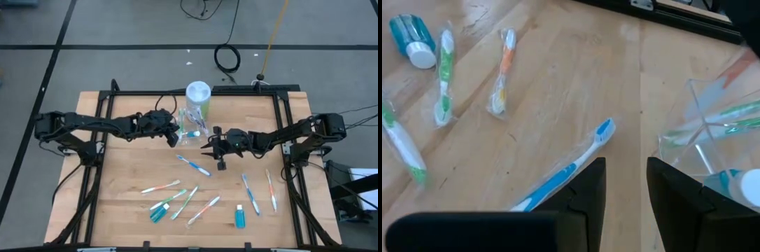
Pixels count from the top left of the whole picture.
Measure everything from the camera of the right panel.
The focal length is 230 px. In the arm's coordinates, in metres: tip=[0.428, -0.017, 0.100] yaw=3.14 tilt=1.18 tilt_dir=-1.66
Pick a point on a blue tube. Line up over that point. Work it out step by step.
Blue tube: pixel (754, 188)
Going straight down, the gripper lands at: (592, 239)
Offset right in the image ≈ 0.083 m
Offset up in the image ≈ 0.005 m
Image right, in the arm's axes = (cos(yaw), sin(yaw)) = (cos(3.14), sin(3.14)) = (-1.000, 0.002)
Image up, in the arm's axes = (-sin(yaw), cos(yaw)) = (-0.002, -1.000)
Move = offset right × image right + offset up × image up = 0.083 × (-1.000, 0.002) + 0.005 × (-0.002, -1.000) = (-0.083, -0.005) m
New position = tip + move = (0.428, -0.017) + (-0.083, -0.005) = (0.345, -0.022) m
Distance to move = √((-0.083)² + (-0.005)²) = 0.083 m
Lined up before moving (within 0.02 m)? 0.083 ≥ 0.02, so no
